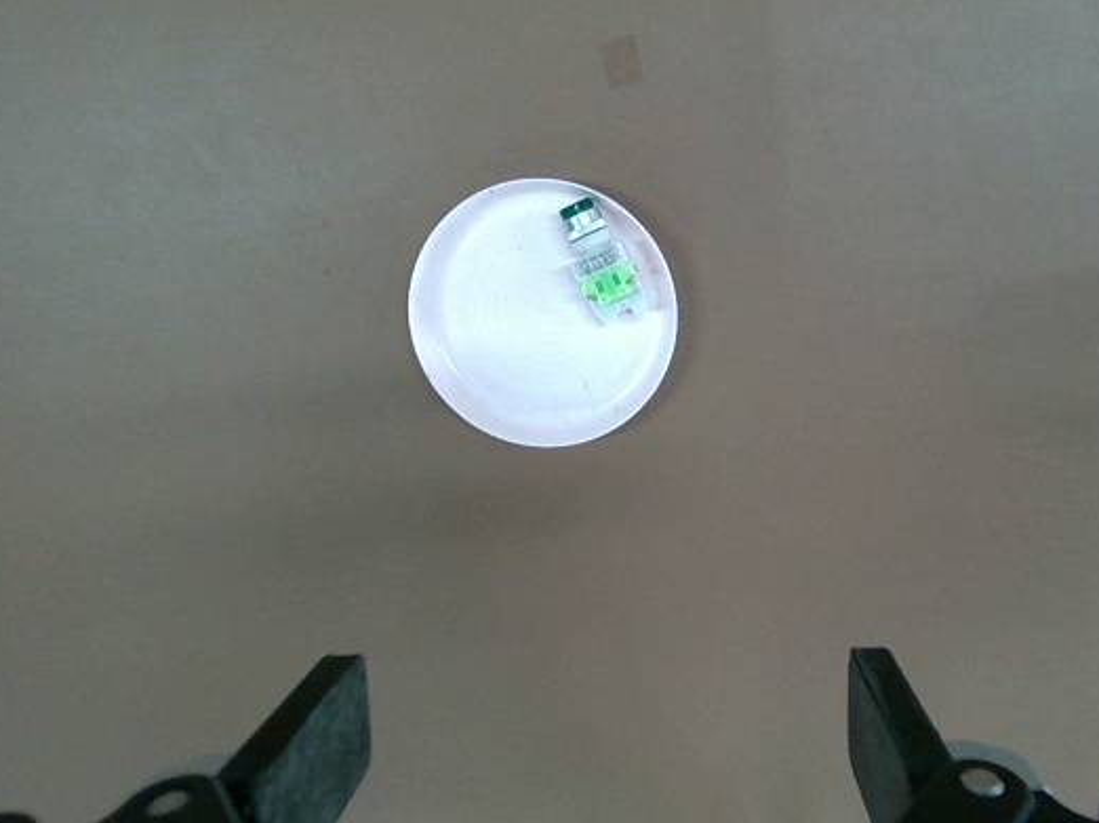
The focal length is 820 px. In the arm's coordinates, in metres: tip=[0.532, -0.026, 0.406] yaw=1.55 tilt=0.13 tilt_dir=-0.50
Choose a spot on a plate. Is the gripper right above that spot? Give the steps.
Plate: at (516, 352)
Going straight down, the gripper lands at: (687, 327)
Error right in the image ≈ -0.121 m
Error up in the image ≈ -0.017 m
Image right, in the arm's axes = (cos(yaw), sin(yaw)) = (cos(1.55), sin(1.55)) = (0.021, 1.000)
Image up, in the arm's axes = (-sin(yaw), cos(yaw)) = (-1.000, 0.021)
Move = error right * image right + error up * image up = -0.121 * (0.021, 1.000) + (-0.017) * (-1.000, 0.021) = (0.014, -0.121) m
Goal = tip + move = (0.532, -0.026) + (0.014, -0.121) = (0.546, -0.147) m
Distance to move = sqrt(0.014^2 + (-0.121)^2) = 0.122 m
Lined up (within 0.02 m)? 0.122 >= 0.02, so no
